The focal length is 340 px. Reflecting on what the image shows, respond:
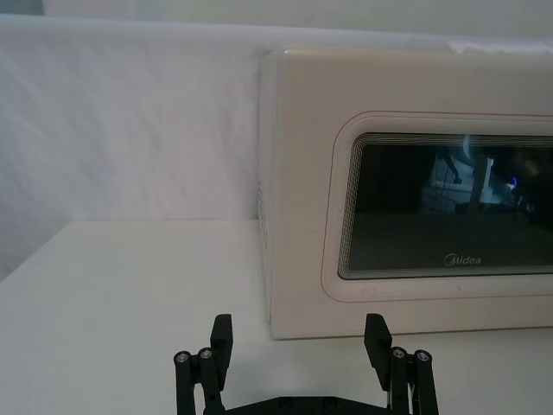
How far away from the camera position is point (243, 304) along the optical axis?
0.38 metres

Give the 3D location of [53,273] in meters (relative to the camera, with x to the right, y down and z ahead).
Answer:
(-0.277, 0.081, 0.415)

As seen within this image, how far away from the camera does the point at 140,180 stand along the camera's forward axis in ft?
1.76

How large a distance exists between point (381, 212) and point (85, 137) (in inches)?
17.62

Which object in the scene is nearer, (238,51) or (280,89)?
(280,89)

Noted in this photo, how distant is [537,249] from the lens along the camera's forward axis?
0.30 meters

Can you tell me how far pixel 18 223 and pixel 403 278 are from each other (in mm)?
584

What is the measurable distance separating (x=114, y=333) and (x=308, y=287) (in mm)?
201

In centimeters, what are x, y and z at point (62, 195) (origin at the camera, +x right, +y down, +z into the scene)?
(-34.2, -1.9, 53.6)

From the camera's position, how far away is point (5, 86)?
46.5 cm

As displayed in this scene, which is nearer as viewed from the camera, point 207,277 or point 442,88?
point 442,88

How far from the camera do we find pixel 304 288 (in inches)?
11.28

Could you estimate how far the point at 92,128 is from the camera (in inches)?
19.62

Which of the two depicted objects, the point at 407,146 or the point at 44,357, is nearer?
the point at 407,146

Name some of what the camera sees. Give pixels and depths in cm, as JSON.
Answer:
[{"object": "white cloth backdrop", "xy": [130, 121], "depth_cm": 49.9}]

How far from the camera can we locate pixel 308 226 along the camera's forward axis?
0.26m

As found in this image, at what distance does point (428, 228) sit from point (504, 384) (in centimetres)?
14.5

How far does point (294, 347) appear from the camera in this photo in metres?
0.32
